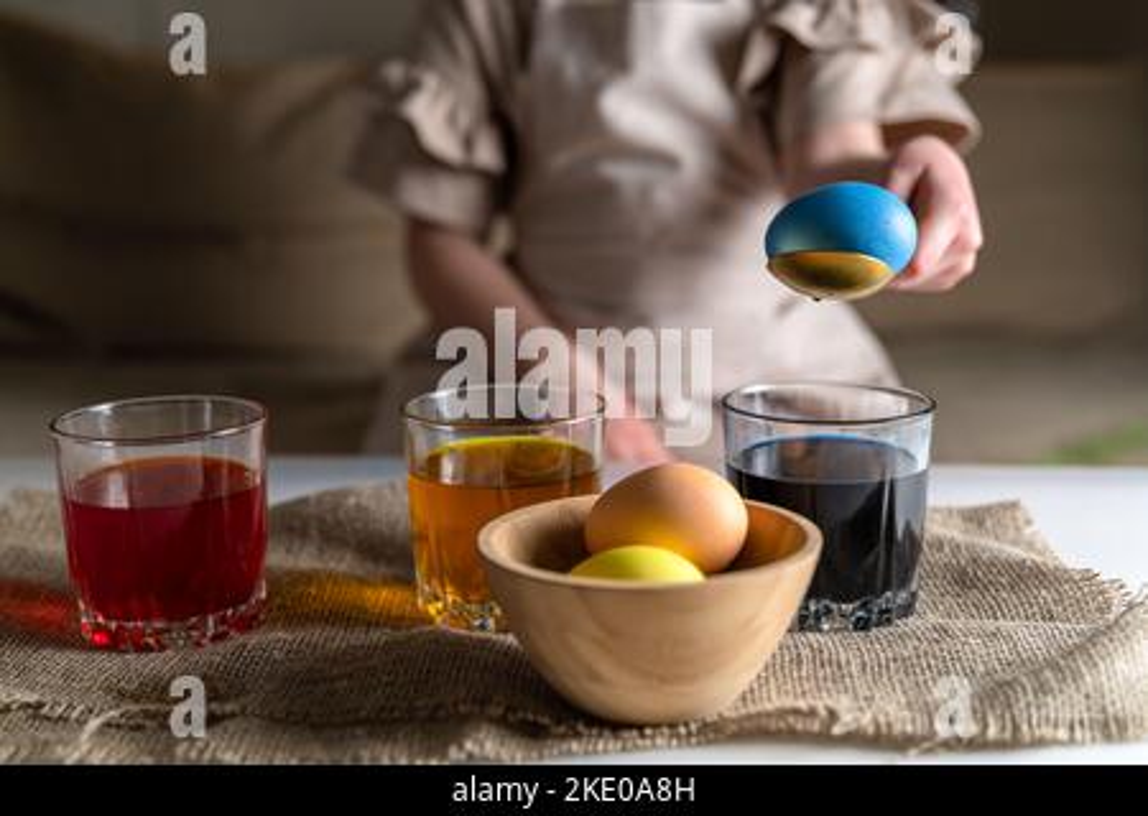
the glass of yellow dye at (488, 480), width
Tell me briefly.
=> I'd say 78mm.
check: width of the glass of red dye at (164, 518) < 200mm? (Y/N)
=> Y
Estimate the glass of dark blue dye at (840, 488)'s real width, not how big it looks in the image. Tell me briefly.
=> About 71mm.
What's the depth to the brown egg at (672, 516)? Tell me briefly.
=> Estimated at 840mm.
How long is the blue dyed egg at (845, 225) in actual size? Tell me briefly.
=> Roughly 54mm.
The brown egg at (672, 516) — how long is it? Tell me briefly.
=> Around 56mm long.
